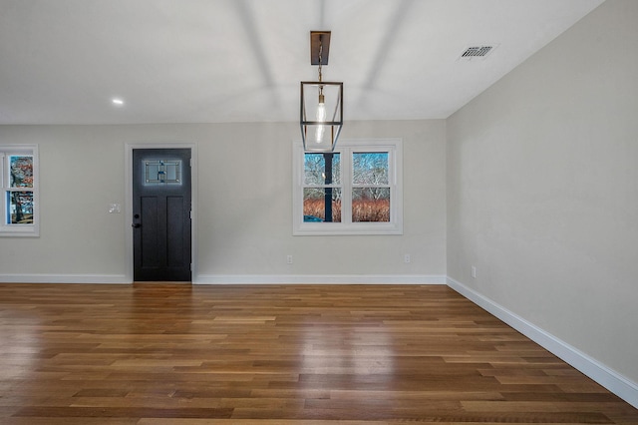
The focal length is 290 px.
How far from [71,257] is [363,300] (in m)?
4.42

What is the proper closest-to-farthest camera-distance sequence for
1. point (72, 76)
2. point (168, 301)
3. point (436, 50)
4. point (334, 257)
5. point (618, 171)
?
point (618, 171) < point (436, 50) < point (72, 76) < point (168, 301) < point (334, 257)

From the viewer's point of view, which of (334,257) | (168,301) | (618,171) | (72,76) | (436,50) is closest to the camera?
(618,171)

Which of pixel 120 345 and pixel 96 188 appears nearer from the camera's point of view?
pixel 120 345

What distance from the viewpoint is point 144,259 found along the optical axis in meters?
4.45

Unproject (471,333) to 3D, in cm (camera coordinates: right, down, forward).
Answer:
(139, 111, 264)

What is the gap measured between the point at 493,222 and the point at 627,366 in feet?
5.29

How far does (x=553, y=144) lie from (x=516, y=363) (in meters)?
1.71

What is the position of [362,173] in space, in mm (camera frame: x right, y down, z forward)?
(668, -607, 4457)

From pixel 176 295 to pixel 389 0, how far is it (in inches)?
154

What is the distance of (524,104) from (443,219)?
204 cm

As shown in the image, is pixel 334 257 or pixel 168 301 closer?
pixel 168 301

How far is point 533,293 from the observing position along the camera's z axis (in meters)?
2.53

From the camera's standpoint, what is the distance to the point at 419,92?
10.7ft

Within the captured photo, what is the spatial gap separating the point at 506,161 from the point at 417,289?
6.64 ft

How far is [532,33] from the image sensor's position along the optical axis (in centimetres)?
217

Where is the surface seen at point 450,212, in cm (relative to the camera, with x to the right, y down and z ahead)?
(189, -1, 418)

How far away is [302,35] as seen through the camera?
7.13ft

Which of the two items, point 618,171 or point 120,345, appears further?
point 120,345

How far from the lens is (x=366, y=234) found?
4.35m

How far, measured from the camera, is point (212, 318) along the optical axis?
3016 millimetres

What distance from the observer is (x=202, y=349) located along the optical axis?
92.6 inches

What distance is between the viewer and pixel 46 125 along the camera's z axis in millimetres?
4402
